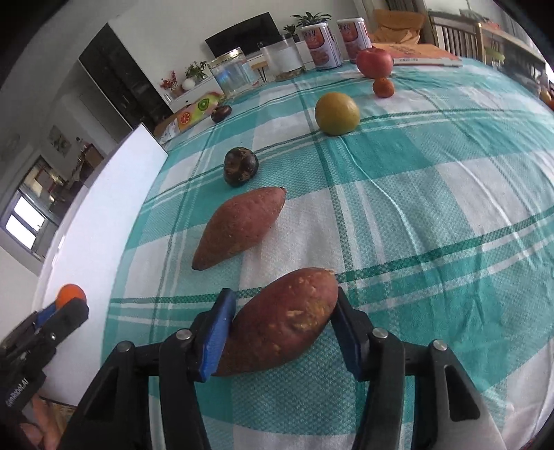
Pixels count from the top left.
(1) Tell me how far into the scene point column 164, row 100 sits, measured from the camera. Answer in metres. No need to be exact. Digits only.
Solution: 2.21
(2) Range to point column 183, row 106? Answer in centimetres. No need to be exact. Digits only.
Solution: 232
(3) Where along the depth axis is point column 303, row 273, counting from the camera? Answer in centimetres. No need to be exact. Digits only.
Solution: 10
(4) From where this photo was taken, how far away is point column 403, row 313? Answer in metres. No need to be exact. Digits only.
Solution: 0.10
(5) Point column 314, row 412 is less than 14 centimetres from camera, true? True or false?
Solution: true
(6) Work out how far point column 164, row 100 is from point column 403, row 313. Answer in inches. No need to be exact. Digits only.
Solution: 133
